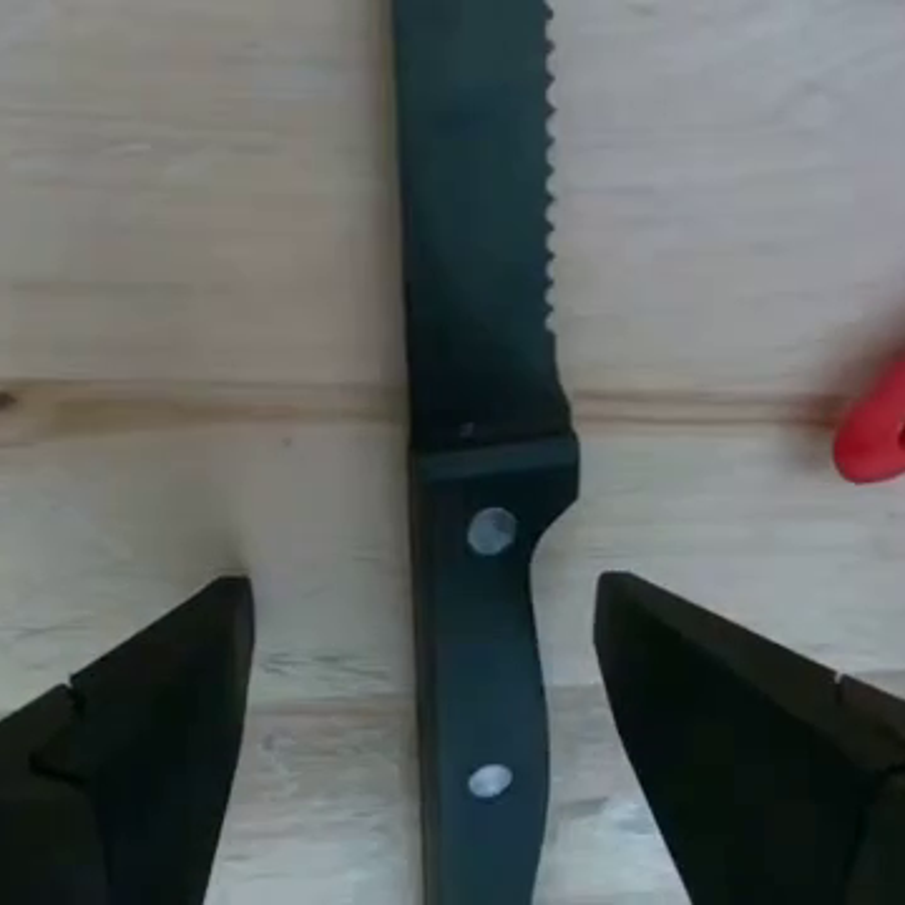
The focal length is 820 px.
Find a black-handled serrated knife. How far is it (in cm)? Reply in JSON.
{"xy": [478, 504], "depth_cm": 9.3}
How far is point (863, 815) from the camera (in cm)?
5.8
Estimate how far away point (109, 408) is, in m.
0.087
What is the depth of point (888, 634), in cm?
11.3
